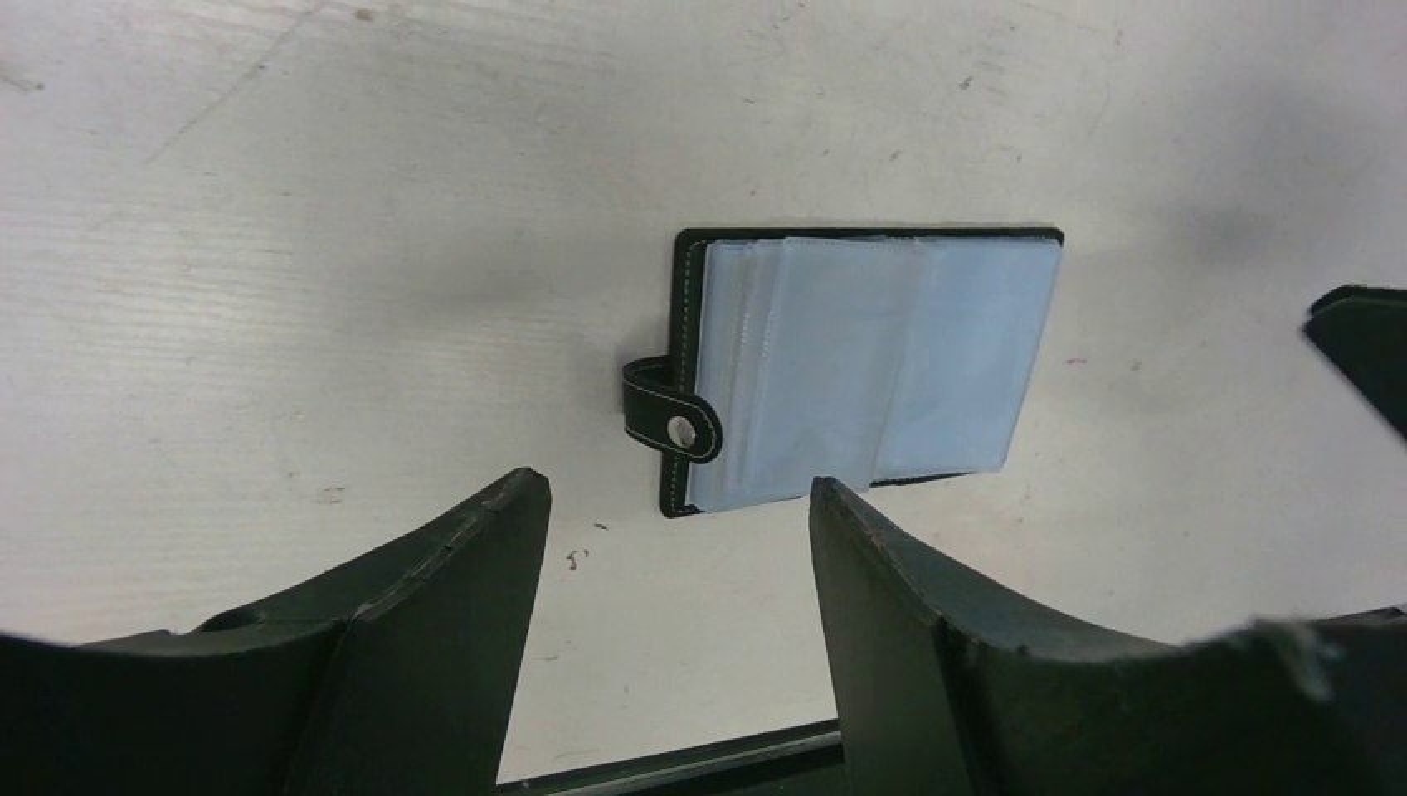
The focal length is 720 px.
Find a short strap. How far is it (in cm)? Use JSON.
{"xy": [671, 418], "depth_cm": 21.2}
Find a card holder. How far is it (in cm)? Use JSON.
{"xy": [842, 372], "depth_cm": 25.3}
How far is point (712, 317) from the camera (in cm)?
22.9
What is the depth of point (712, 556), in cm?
28.2
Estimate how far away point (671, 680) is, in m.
0.302
